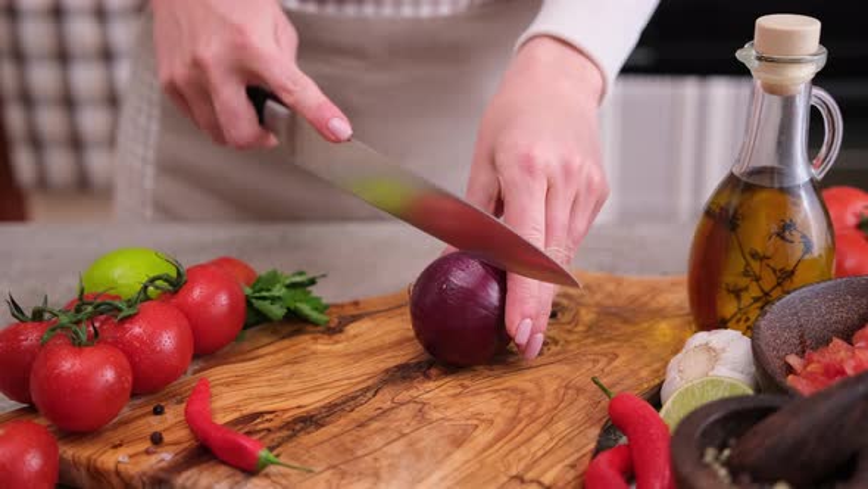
1. Figure out the length of the glass oil bottle at 770,186.
(1) 106.2 centimetres (2) 18.3 centimetres (3) 59.1 centimetres (4) 32.9 centimetres
(2) 18.3 centimetres
2. Looking at the red chili pepper at 227,436, how wide is it in centimetres?
1.5 centimetres
3. is the red cherry tomato at 80,383 thinner than 3 centimetres across
(1) Yes (2) No
(2) No
4. Does a 4.9 centimetres opening suffice to grasp the red onion at 459,310 across its width?
(1) No (2) Yes
(1) No
